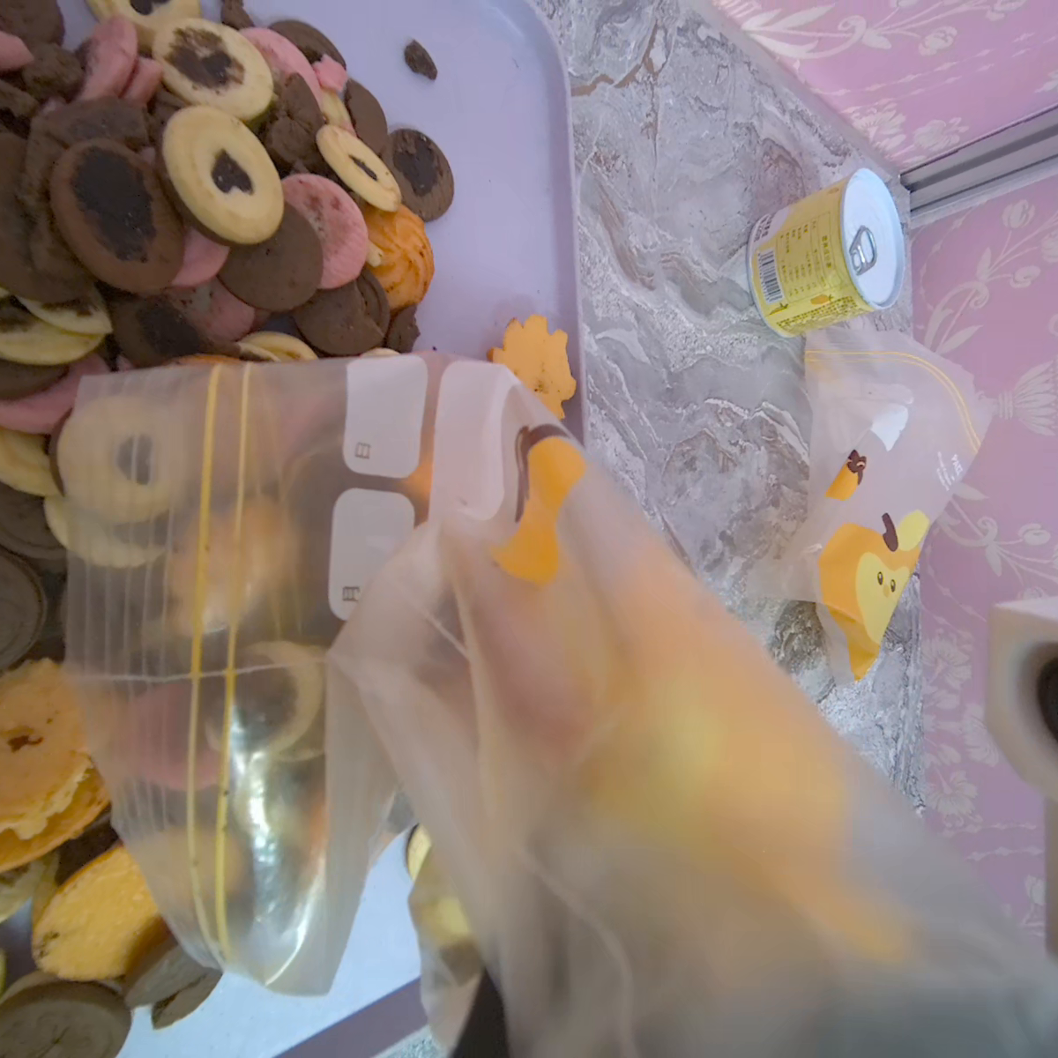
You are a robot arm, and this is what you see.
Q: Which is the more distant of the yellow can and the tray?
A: The yellow can.
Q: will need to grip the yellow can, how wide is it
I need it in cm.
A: 9.5 centimeters.
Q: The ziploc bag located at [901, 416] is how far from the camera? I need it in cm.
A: 36.3 centimeters.
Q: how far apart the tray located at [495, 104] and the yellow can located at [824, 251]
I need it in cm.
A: 19.7 centimeters.
